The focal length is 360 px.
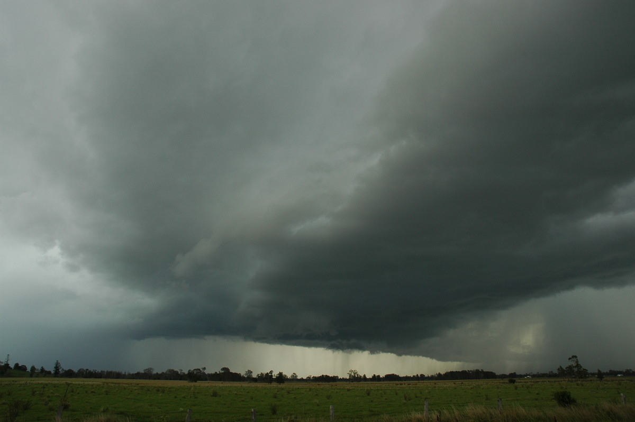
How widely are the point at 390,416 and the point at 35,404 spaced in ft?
156

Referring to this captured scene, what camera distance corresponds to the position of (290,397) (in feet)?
216

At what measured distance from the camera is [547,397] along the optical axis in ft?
188

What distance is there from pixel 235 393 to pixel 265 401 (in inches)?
852

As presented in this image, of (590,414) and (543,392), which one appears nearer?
(590,414)

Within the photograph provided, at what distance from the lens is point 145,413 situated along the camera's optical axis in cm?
4156

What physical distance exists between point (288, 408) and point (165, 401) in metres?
22.6

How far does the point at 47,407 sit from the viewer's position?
4391cm

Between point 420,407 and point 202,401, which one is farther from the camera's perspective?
point 202,401

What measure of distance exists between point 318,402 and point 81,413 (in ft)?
103

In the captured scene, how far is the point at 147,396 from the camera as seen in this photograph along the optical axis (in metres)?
64.8

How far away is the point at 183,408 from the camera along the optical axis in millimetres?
46406

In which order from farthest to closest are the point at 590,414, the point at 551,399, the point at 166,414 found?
the point at 551,399, the point at 166,414, the point at 590,414

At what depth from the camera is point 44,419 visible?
35344mm

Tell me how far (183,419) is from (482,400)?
145ft

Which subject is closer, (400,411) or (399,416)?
(399,416)

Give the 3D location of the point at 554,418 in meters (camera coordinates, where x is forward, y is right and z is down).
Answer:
(21.92, 14.50, 12.66)

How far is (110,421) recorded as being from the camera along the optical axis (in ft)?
78.4

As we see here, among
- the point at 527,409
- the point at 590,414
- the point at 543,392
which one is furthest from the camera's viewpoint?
the point at 543,392

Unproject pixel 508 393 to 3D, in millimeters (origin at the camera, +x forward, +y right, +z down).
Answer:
(70562, 37626, 35960)

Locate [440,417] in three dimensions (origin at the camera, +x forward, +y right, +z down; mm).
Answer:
(24578, 8393, 14157)

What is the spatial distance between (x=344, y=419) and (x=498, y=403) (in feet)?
48.1

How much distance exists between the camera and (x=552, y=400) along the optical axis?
50.5 metres
